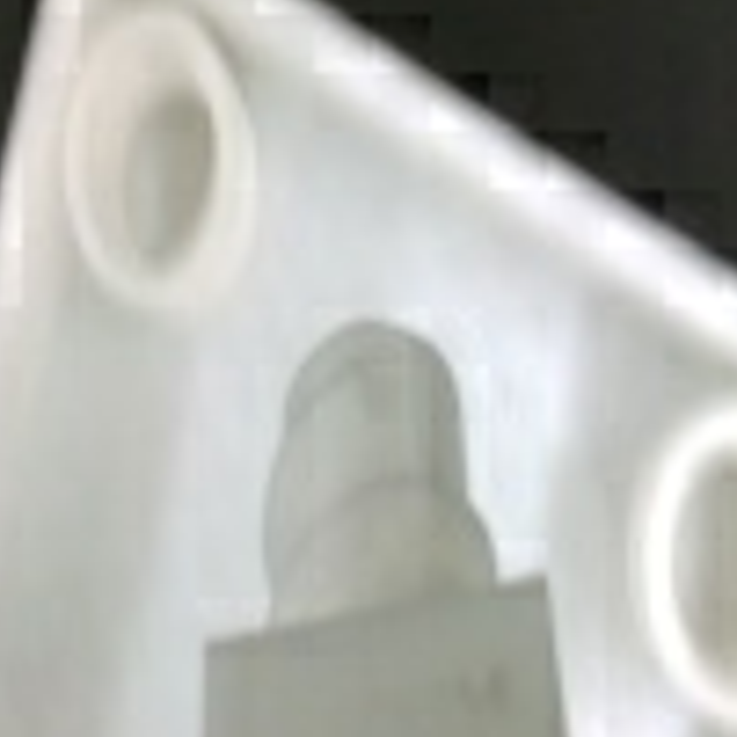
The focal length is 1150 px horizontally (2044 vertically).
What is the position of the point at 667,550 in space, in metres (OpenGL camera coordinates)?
(0.052, -0.018, -0.200)

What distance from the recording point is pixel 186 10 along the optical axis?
0.721 ft

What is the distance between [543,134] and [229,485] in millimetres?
75

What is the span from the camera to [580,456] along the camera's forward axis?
22.9 centimetres

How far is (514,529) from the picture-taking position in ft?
0.755

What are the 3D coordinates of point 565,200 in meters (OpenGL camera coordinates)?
(0.035, 0.017, -0.207)

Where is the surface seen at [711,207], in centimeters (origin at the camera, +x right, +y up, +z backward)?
(6.7, 1.8, -23.0)

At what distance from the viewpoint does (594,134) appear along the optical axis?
9.17 inches

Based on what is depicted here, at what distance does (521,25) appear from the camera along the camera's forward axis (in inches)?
9.27

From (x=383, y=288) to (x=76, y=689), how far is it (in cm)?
8.0

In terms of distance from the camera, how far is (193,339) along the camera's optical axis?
0.783 ft

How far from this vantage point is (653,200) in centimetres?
23.1

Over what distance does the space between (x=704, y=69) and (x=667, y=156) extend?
0.012m

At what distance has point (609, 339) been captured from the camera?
0.753ft

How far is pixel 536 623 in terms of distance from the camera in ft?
0.280

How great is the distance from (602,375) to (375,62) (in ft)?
0.192
